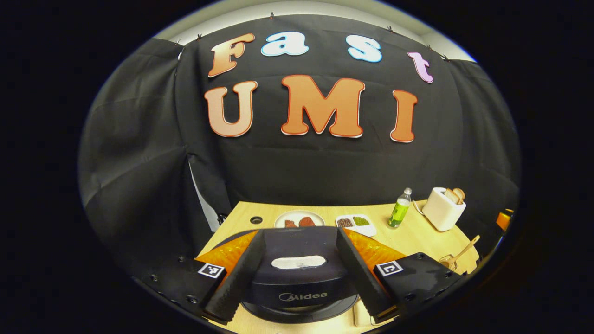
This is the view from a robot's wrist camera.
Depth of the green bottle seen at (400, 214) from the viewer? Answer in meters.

0.467 m

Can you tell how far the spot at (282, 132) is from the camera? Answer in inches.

25.8 in

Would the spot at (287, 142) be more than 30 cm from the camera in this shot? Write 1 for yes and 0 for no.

1

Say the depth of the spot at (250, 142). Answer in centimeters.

69.8 cm

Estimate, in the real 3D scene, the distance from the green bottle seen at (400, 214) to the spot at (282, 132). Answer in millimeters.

653 mm

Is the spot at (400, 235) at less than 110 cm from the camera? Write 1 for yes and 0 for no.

1

